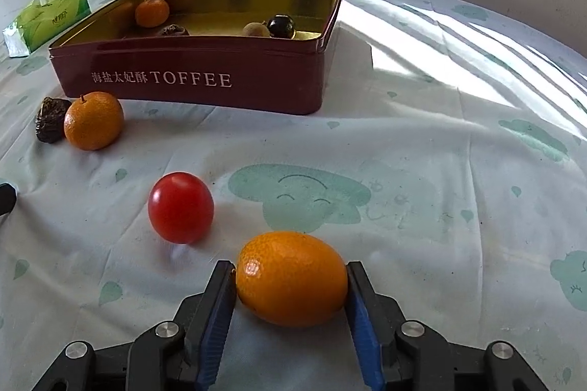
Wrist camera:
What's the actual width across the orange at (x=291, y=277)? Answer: Looks like 0.039 meters.
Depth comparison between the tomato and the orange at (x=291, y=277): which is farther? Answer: The tomato.
